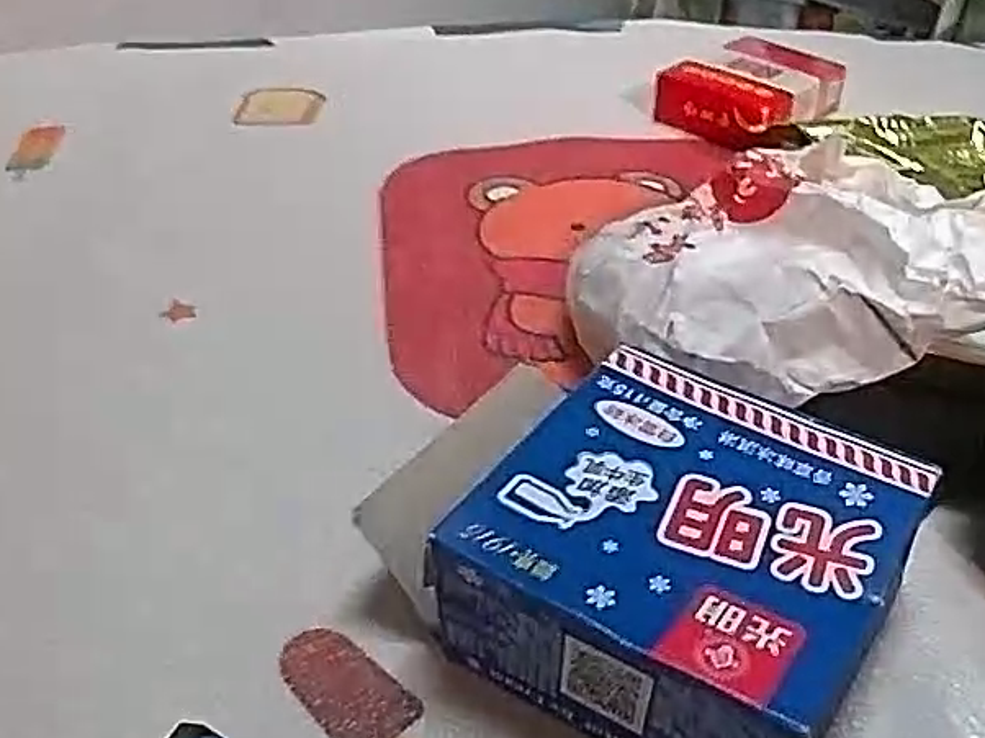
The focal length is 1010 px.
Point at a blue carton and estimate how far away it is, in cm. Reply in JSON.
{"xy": [681, 578], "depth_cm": 19.2}
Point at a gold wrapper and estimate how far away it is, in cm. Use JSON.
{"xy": [959, 161], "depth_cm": 38.1}
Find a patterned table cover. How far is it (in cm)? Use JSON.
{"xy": [30, 398], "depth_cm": 26.4}
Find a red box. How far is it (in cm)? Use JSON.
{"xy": [730, 95], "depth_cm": 41.8}
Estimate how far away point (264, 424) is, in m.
0.268
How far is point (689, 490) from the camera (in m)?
0.211
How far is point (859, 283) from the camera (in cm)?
25.6
